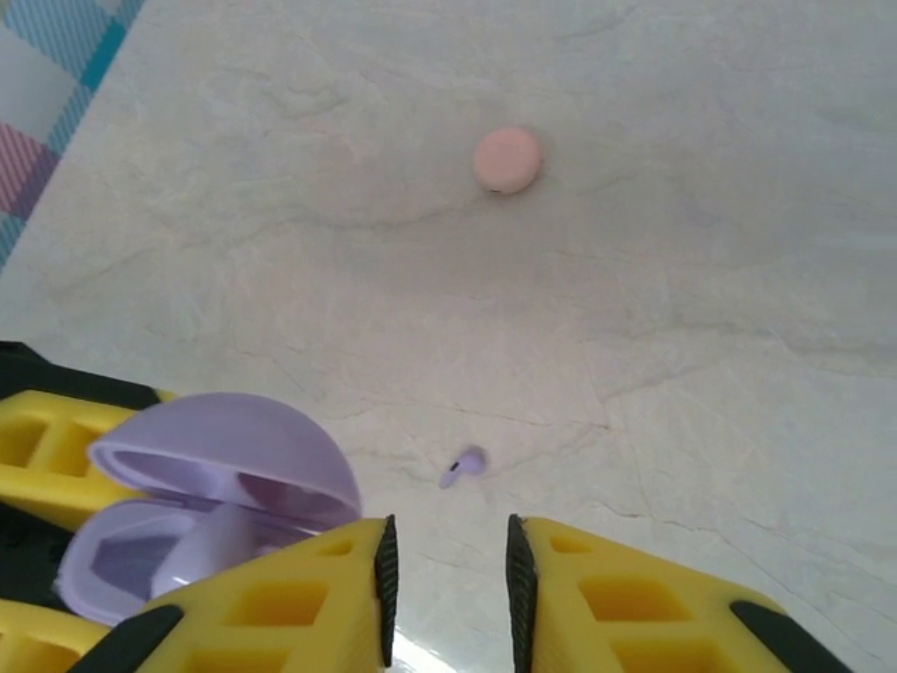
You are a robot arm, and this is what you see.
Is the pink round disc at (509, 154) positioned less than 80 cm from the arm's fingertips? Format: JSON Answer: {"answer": true}
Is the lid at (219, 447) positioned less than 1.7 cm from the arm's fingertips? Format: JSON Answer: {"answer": false}
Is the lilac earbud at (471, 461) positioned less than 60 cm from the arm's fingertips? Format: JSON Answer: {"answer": true}
